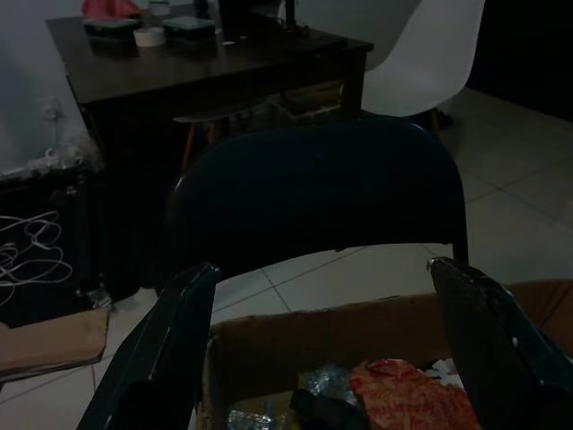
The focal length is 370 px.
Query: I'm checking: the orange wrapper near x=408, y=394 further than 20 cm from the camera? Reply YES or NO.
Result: YES
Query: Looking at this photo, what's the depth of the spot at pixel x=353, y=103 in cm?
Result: 98.0 cm
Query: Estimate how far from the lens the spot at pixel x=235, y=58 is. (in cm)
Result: 83.4 cm
